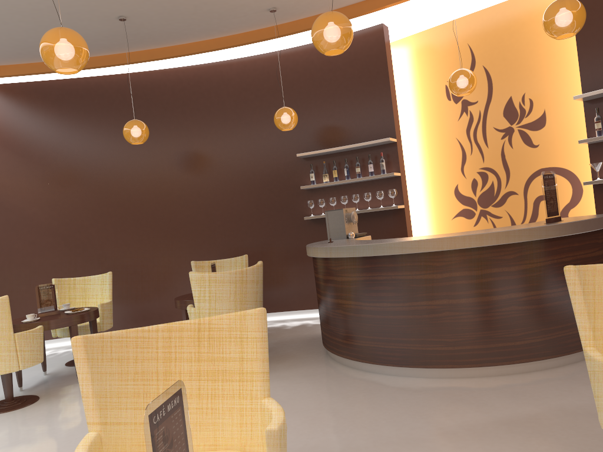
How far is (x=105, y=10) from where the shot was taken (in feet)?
19.5

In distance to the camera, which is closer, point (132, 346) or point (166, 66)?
point (132, 346)

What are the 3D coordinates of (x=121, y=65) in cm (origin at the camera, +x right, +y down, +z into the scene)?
(-255, -228, 738)

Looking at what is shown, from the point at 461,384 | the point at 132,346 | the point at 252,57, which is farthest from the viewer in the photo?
the point at 252,57

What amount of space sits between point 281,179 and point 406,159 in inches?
72.4

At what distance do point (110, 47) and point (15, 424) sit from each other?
4944 millimetres

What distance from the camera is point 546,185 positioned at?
13.6 ft

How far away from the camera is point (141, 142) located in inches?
242

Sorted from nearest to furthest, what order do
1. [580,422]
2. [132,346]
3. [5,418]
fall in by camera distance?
1. [132,346]
2. [580,422]
3. [5,418]

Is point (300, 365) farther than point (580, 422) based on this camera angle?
Yes

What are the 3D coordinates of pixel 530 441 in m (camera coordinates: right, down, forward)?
(1.25, 1.18, 2.86)

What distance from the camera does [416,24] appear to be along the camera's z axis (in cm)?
722

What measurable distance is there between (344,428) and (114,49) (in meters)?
6.03

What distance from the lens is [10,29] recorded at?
613 centimetres

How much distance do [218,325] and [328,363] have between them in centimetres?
293

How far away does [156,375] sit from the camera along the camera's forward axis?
2.11 meters

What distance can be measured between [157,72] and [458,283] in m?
5.58

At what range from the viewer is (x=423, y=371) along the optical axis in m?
4.13

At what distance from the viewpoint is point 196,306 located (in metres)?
4.72

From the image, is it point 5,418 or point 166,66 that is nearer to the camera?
point 5,418

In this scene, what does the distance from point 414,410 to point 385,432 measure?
0.38 metres

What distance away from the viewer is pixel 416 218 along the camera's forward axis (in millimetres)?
7583

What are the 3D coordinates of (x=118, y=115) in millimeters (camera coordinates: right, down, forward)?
(-2663, -1603, 7582)
